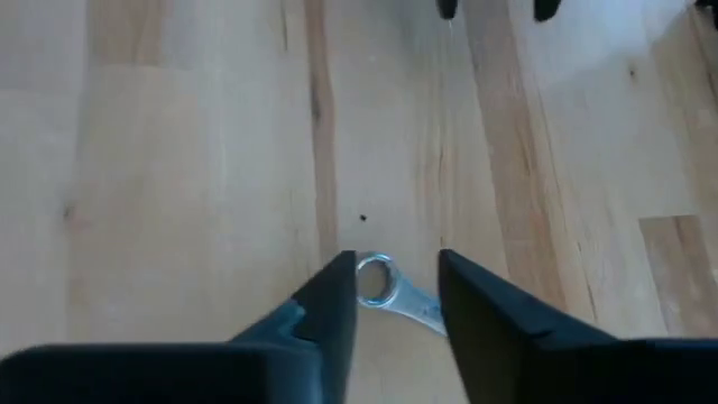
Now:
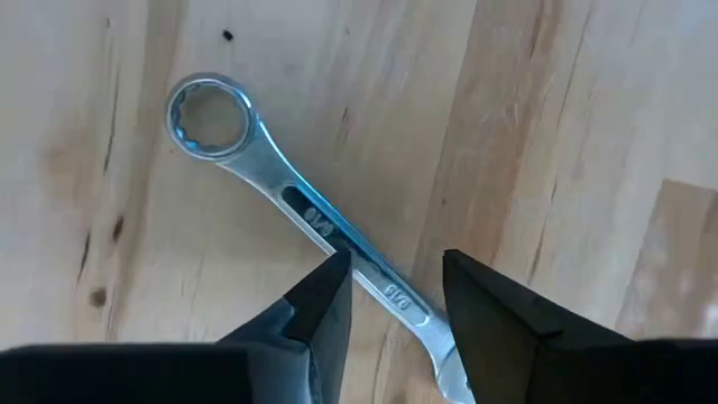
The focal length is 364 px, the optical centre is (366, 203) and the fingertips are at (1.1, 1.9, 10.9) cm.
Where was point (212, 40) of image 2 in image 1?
[355, 222]
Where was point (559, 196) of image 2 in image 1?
[584, 252]
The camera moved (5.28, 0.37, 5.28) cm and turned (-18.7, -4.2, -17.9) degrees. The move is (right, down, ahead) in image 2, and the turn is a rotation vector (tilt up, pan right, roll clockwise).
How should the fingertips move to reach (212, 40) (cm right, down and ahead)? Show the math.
Same point in image 1: (355, 222)
Lens distortion: small
Without the rotation = (355, 222) rotated by (18.7, 4.2, 17.9) degrees = (395, 102)
Disparity in x = 395 - 212 = 183 px
Pixels from centre = 395 - 366 = 29 px
Depth = (focal length × move right - pixels from centre × move ahead) / disparity = (364 × 5.28 - 29 × 5.28) / 183 = (1921.92 - 153.12) / 183 = 1768.8 / 183 = 9.7 cm
Right of the camera = (x - centre x) × depth / focal length = (212 - 366) × 9.7 / 364 = -4.1 cm
Down from the camera = (y - centre y) × depth / focal length = (40 - 203) × 9.7 / 364 = -4.3 cm
From the fingertips = (right, down, depth) - fingertips = (-4.1, -4.3, 9.7) - (1.1, 1.9, 10.9) = (-5.2, -6.2, -1.2) cm
Is that point where the fingertips would close? no
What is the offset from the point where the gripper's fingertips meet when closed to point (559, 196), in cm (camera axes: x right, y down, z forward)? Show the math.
Same point in image 1: (584, 252)
Lens distortion: small
Without the rotation = (584, 252) rotated by (18.7, 4.2, 17.9) degrees = (608, 205)
Disparity in x = 608 - 559 = 49 px
Pixels from centre = 608 - 366 = 242 px
Depth = (focal length × move right - pixels from centre × move ahead) / disparity = (364 × 5.28 - 242 × 5.28) / 49 = (1921.92 - 1277.76) / 49 = 644.16 / 49 = 13.1 cm
Right of the camera = (x - centre x) × depth / focal length = (559 - 366) × 13.1 / 364 = 6.9 cm
Down from the camera = (y - centre y) × depth / focal length = (196 - 203) × 13.1 / 364 = -0.3 cm
From the fingertips = (right, down, depth) - fingertips = (6.9, -0.3, 13.1) - (1.1, 1.9, 10.9) = (5.8, -2.2, 2.2) cm
Is that point where the fingertips would close? no
